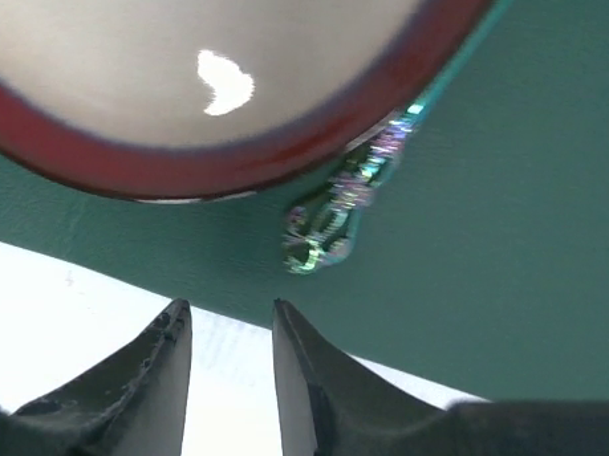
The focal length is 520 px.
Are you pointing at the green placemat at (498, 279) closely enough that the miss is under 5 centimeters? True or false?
False
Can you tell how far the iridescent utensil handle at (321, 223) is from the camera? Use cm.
18.1 centimeters
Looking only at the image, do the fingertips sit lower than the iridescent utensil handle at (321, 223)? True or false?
True
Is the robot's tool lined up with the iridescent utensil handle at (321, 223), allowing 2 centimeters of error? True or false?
False
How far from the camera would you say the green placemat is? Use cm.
18.2 centimeters
